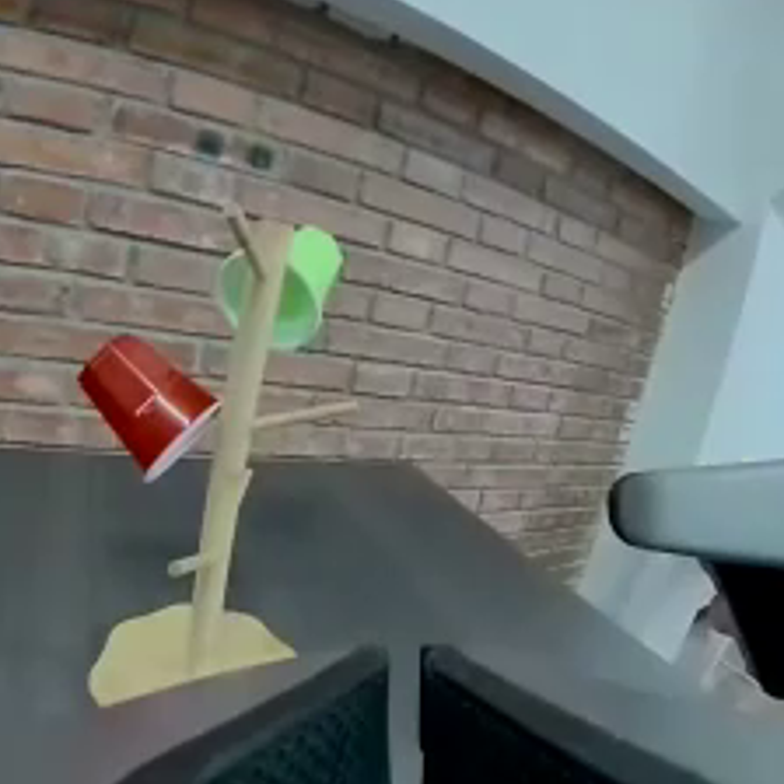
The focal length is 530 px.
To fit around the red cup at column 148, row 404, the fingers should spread 5.4 cm.
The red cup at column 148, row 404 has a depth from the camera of 30.2 cm.
